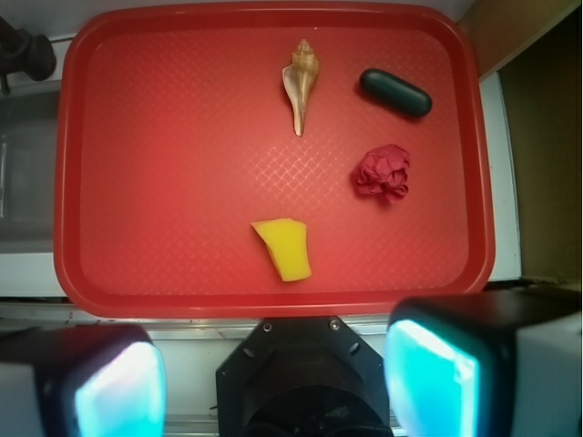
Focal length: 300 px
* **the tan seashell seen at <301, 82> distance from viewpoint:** 275 millimetres.
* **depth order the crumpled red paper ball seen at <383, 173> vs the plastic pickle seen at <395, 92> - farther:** The plastic pickle.
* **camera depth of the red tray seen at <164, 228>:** 291 millimetres.
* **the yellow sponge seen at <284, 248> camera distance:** 253 millimetres.
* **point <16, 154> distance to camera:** 298 millimetres.
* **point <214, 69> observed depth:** 304 millimetres.
